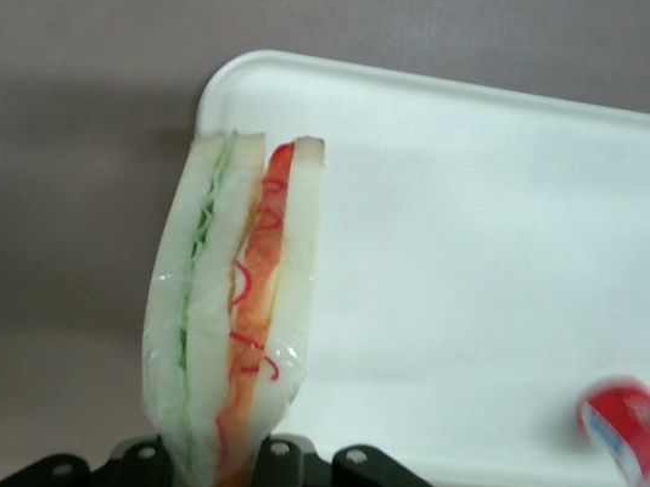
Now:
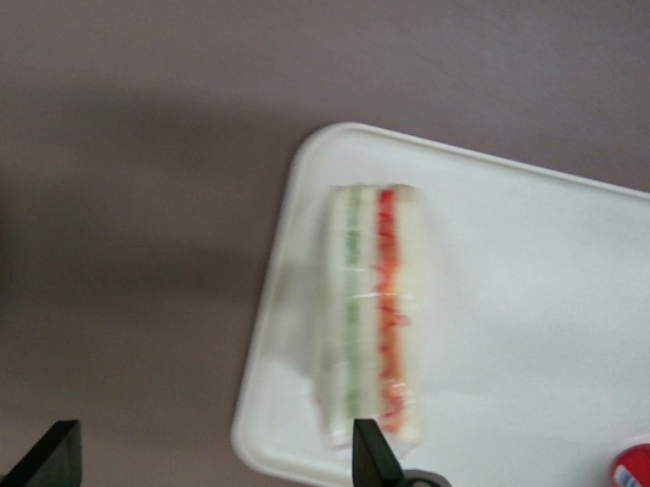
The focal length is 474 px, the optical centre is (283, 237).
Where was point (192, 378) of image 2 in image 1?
[119, 369]
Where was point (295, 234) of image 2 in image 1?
hidden
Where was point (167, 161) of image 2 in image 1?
[50, 118]
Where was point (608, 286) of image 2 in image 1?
[563, 216]
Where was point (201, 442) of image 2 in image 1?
hidden
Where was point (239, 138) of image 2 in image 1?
[132, 82]
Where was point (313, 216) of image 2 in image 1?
hidden
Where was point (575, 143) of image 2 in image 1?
[517, 56]
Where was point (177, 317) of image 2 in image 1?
[90, 302]
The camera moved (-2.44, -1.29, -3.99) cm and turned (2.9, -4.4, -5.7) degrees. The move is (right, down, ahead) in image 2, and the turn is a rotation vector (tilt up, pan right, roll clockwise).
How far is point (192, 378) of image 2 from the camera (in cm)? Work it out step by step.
Same point in image 1: (119, 369)
Lens distortion: small
Corrected for the turn = (119, 369) rotated by (-2.9, 4.4, 5.7) degrees = (143, 377)
Shift in x = 143 − 192 = -49 px
Pixels from centre = 143 − 283 = -140 px
Depth = (focal length × move right − pixels from centre × move ahead) ÷ shift = (474 × (-2.44) − (-140) × (-3.99)) ÷ (-49) = (-1156.56 − 558.6) ÷ (-49) = -1715.16 ÷ (-49) = 35.0 cm
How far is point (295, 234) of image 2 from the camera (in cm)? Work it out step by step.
Same point in image 1: hidden, so can't triangulate
Estimated depth ≈ 30.8 cm
